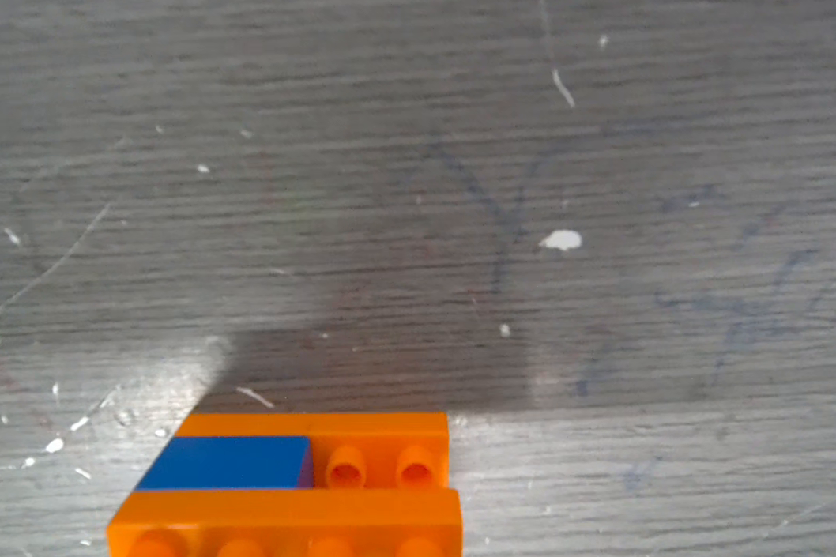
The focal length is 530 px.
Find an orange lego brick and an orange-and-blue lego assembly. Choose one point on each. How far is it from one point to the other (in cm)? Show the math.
Orange lego brick: at (381, 451), depth: about 11.1 cm
Orange-and-blue lego assembly: at (306, 510), depth: about 9.1 cm
Gap across the image: about 1.2 cm
Depth gap = 11.1 - 9.1 = 2.0 cm
Total distance = sqrt(gap across the image^2 + depth gap^2) = sqrt(1.2^2 + 2.0^2) = 2.3 cm
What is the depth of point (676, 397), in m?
0.125
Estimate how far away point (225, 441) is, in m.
0.111
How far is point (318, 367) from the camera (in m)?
0.123
